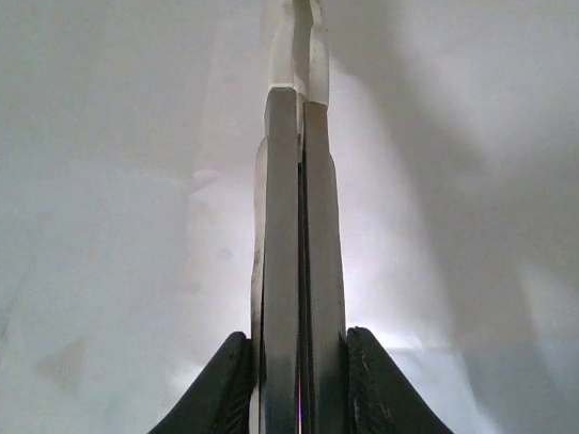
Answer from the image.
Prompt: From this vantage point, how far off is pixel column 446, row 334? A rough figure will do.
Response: Pixel column 446, row 334 sits about 16 centimeters away.

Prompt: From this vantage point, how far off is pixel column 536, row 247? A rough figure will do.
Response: Pixel column 536, row 247 sits about 14 centimeters away.

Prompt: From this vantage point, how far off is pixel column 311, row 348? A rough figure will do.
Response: Pixel column 311, row 348 sits about 8 centimeters away.

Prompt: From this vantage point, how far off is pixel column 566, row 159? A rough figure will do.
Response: Pixel column 566, row 159 sits about 14 centimeters away.

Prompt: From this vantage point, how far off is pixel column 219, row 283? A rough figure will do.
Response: Pixel column 219, row 283 sits about 23 centimeters away.

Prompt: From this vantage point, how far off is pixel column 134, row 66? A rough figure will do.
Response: Pixel column 134, row 66 sits about 29 centimeters away.

